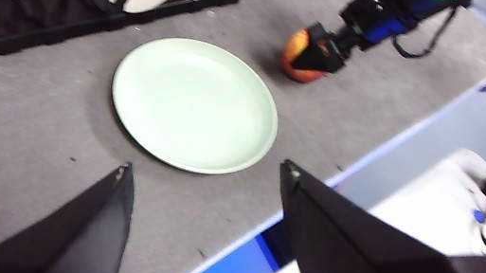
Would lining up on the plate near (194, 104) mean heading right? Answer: nope
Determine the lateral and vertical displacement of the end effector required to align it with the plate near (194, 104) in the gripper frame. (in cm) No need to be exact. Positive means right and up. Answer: (-2, -13)
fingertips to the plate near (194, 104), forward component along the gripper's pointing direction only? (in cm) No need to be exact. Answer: 39
